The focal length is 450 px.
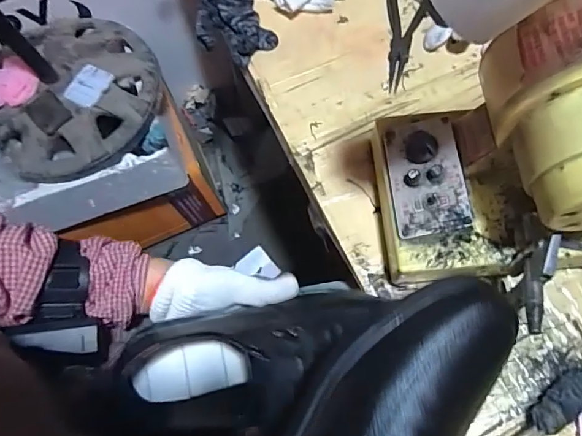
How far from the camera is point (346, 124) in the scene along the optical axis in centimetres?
52.8

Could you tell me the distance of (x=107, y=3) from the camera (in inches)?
33.39

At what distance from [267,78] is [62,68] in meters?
0.373

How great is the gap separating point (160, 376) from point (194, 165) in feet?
1.718

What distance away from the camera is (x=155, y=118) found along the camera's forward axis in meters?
0.721

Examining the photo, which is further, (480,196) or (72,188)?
(72,188)

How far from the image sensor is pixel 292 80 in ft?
1.830

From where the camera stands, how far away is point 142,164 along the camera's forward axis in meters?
0.721

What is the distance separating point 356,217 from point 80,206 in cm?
50.3

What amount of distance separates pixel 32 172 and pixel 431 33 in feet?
1.979

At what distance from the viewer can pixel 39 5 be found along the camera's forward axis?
80.5 cm

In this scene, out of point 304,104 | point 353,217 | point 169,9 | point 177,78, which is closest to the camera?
point 353,217

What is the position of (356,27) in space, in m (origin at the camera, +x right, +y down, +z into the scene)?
(0.085, -0.242, 0.581)

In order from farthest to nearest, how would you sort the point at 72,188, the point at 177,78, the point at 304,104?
the point at 177,78
the point at 72,188
the point at 304,104

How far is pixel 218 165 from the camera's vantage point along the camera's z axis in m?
1.088

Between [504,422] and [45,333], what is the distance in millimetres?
405

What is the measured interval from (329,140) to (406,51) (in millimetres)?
159

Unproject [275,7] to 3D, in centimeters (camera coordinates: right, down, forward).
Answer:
(-1.8, -27.3, 60.1)

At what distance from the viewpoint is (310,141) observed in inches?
20.54

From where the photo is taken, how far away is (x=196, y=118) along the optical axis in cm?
111.3

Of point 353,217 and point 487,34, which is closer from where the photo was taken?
point 487,34

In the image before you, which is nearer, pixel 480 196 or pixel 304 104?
pixel 480 196

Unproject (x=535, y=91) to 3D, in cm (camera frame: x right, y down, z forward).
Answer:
(16.6, -8.5, 29.7)
